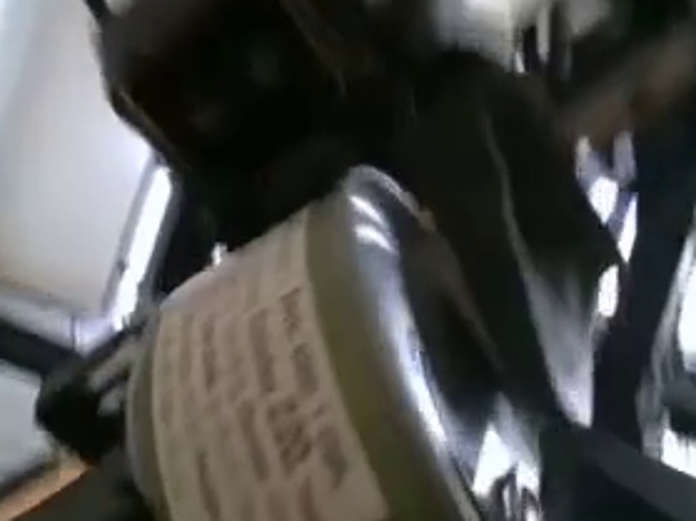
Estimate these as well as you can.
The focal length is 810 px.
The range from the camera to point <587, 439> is 0.100 metres.
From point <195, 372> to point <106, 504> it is 0.018 metres.
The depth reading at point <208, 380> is 0.087 metres.
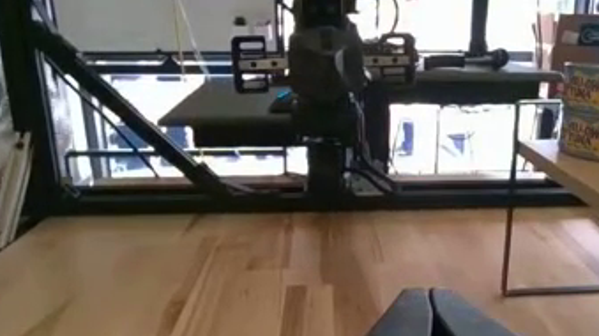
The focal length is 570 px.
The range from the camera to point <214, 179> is 0.769 metres.
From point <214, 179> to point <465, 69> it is 0.607 metres.
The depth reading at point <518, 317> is 0.469 metres.
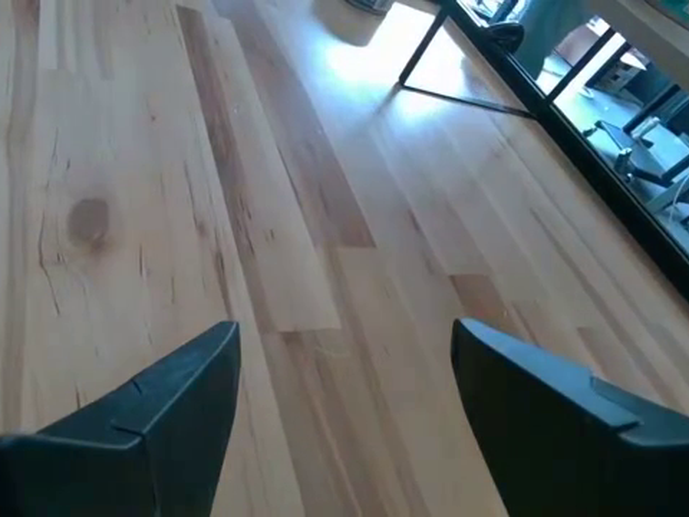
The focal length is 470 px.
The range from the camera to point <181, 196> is 0.229 metres.
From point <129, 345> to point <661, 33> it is 0.324 metres.
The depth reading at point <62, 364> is 0.155 metres.
